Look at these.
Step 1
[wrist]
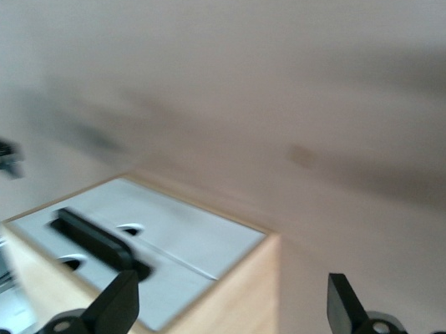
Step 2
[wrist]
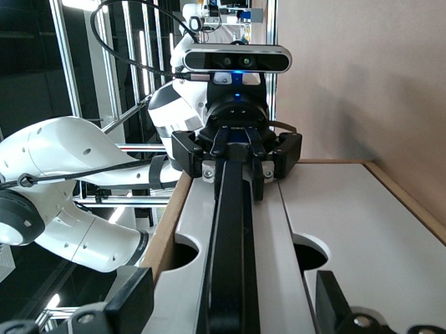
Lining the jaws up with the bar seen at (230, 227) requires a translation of 0.1 inches to the left and 1.0 inches up.
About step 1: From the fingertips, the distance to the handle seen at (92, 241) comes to 11.6 inches.
